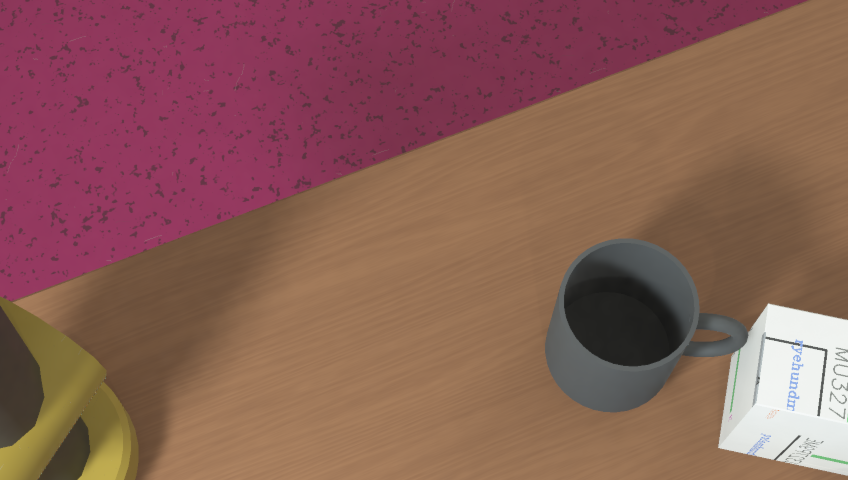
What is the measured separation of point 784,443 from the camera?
873mm

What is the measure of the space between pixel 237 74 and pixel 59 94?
23.6cm

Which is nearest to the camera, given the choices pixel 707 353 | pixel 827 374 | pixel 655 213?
pixel 827 374

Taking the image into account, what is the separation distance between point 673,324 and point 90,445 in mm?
368

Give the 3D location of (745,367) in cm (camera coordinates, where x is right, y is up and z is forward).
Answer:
(19.4, -7.7, 87.2)

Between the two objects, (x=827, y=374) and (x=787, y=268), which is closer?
(x=827, y=374)

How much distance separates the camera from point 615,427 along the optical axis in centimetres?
91.7

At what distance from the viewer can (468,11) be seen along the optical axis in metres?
1.965

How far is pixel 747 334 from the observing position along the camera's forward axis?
0.875 m

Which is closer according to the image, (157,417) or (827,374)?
(827,374)

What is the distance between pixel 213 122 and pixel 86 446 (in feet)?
3.531

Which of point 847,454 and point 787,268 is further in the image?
point 787,268

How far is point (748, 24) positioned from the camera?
40.42 inches

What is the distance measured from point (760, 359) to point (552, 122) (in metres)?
0.248

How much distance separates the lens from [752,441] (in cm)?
88.3

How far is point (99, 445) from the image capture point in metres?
0.874

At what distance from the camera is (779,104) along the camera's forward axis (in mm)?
1003

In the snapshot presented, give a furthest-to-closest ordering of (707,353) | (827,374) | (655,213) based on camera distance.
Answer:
(655,213), (707,353), (827,374)

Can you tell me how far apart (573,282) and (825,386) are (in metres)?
0.164

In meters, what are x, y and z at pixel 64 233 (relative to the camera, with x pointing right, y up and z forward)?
(-0.457, 0.008, 1.840)

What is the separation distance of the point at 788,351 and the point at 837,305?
13.9cm

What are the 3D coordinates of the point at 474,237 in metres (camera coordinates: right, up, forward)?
(0.034, 0.002, 0.964)

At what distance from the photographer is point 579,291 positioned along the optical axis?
929 mm
